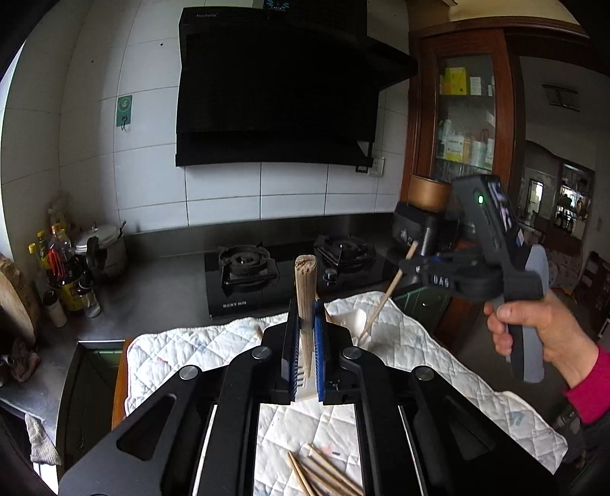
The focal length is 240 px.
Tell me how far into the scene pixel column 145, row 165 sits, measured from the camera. Approx. 29.8 inches.
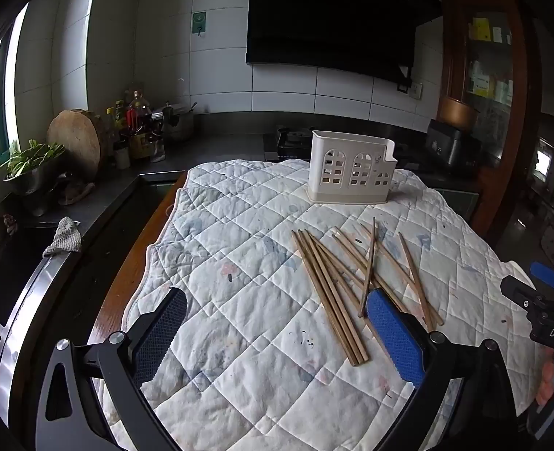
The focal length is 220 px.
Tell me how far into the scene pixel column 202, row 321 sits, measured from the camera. Approx. 9.4 inches.
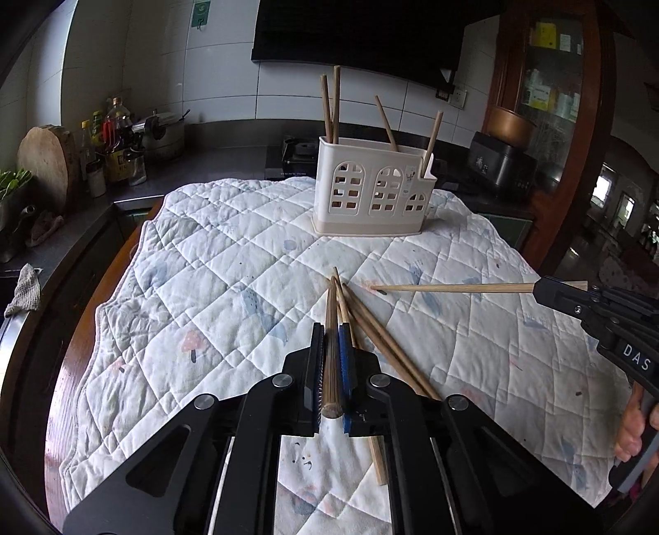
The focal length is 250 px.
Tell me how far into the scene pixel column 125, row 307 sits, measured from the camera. Approx. 8.6 inches.
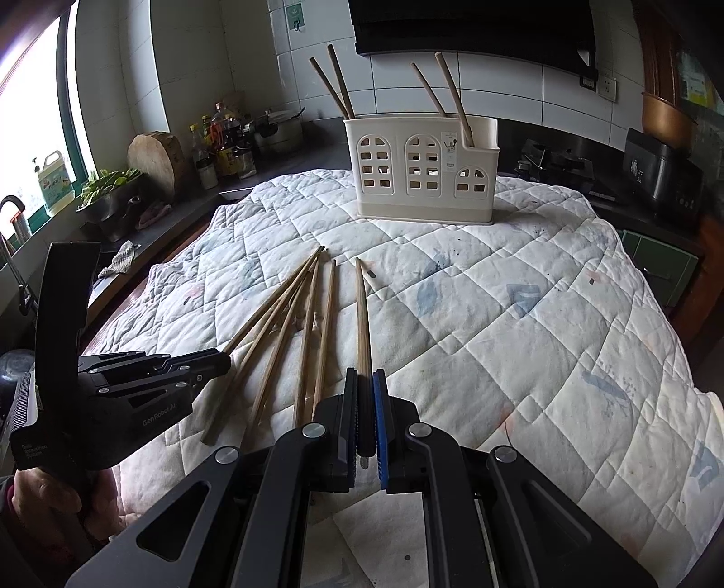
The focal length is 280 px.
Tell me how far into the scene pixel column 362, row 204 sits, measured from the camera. Approx. 14.8 inches.
